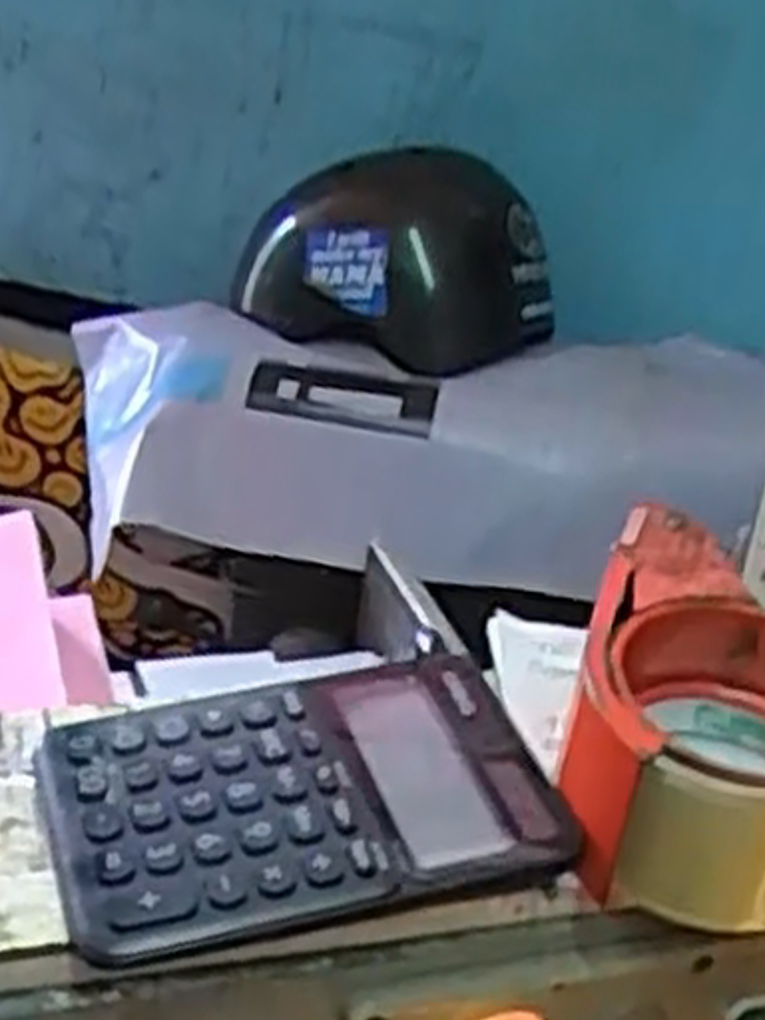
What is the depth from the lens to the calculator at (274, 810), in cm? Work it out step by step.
Edge pixels: (53, 862), (533, 758)
Actual size across the view ≈ 14.8 cm
Size in pixels = sqrt((533 - 53)^2 + (862 - 758)^2) = 491 px
Focal length ≈ 1560 px
Depth = focal length * actual size / size in pixels = 1560 * 14.8 / 491 = 47.0 cm
